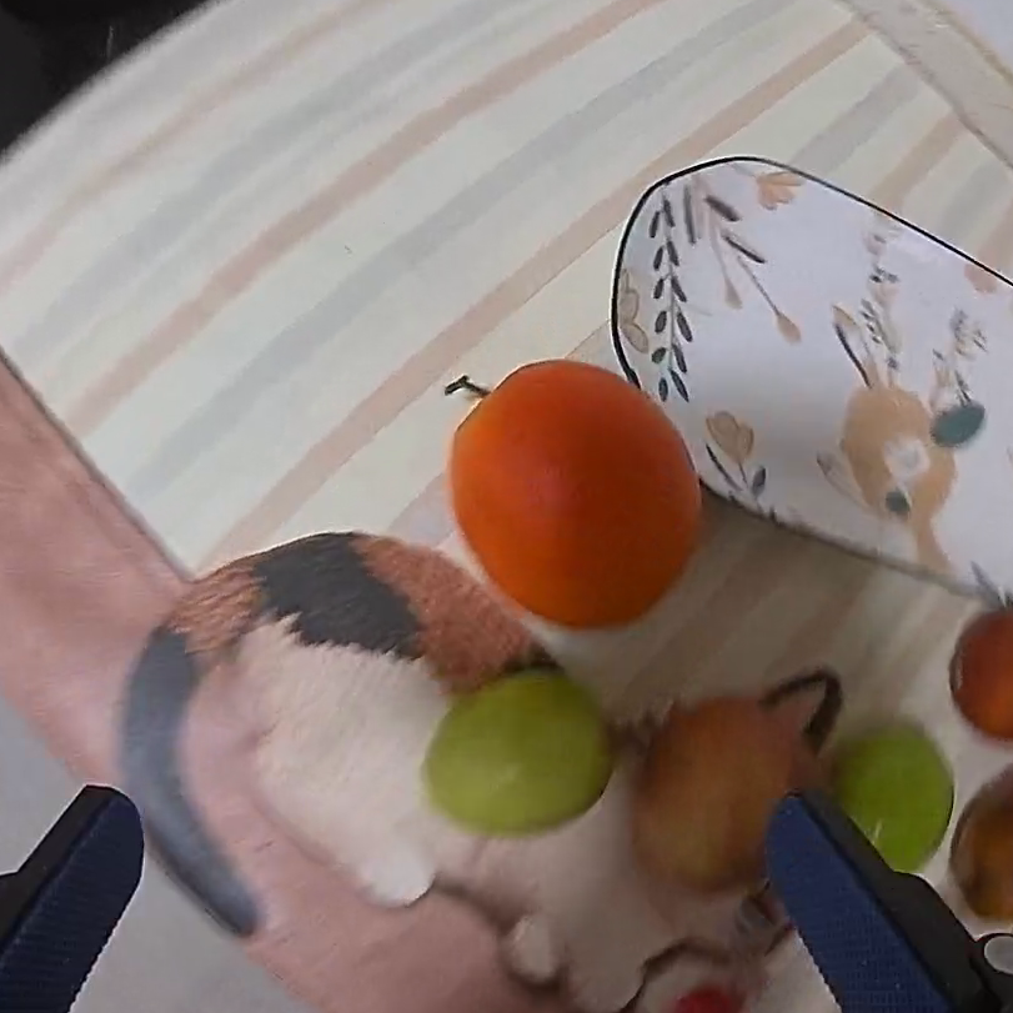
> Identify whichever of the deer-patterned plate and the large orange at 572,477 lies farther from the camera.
the deer-patterned plate
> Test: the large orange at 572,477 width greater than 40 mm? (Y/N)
Y
